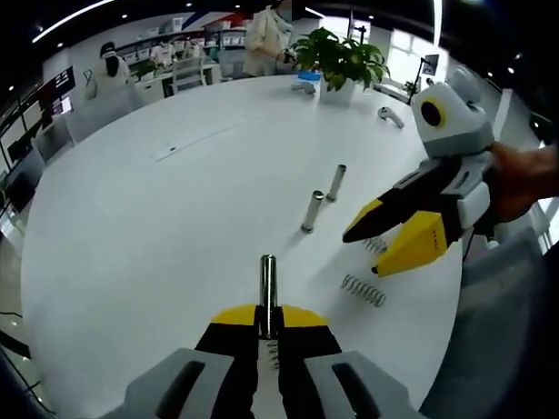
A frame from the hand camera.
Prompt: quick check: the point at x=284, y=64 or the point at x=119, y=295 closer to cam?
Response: the point at x=119, y=295

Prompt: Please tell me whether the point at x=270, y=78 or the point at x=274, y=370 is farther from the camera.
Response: the point at x=270, y=78

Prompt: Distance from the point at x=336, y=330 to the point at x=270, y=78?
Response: around 133.5 cm

